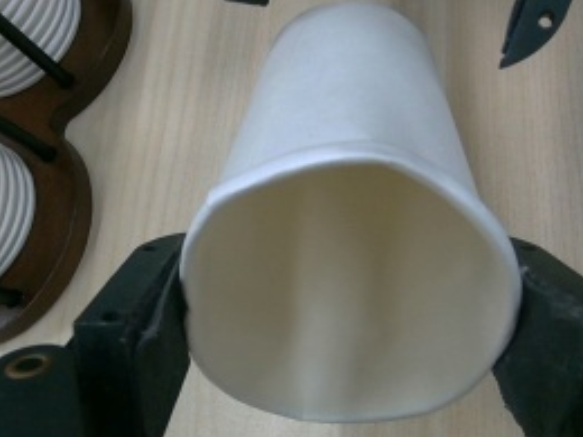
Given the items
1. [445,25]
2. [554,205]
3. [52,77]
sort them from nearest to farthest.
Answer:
[554,205], [445,25], [52,77]

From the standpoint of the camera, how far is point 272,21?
21.7cm

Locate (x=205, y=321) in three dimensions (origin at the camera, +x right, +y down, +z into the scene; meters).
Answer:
(-0.015, 0.018, 0.083)

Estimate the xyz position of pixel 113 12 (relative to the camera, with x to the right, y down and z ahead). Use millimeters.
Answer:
(-85, -98, 233)

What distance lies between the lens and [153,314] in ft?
0.244

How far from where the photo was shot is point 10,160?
0.662 ft

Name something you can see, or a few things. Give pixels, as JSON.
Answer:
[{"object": "white paper cup", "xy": [357, 187]}]

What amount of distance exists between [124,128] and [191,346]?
160 millimetres

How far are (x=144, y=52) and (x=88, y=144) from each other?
52 mm

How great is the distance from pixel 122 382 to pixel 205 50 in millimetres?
185

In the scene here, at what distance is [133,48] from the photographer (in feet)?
0.773

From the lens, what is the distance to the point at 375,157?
0.216 ft

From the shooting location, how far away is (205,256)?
0.078 metres

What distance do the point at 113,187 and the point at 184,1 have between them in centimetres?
9.9

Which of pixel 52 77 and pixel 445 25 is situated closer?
pixel 445 25

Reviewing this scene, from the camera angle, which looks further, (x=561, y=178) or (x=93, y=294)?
(x=93, y=294)

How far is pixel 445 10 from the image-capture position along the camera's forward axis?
0.195 meters

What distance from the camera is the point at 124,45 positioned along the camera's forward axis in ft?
0.769
